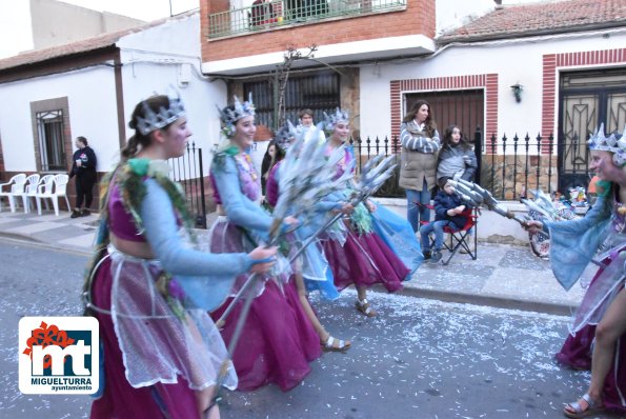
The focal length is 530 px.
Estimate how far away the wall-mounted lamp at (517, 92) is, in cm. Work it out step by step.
Edges: (515, 84), (520, 102)
True size ≈ 35.3 cm
Size in pixels = √((520 − 515)² + (102 − 84)²) = 19 px
Distance from the camera = focal length × true size / size in pixels = 530 × 35.3 / 19 = 984.7 cm
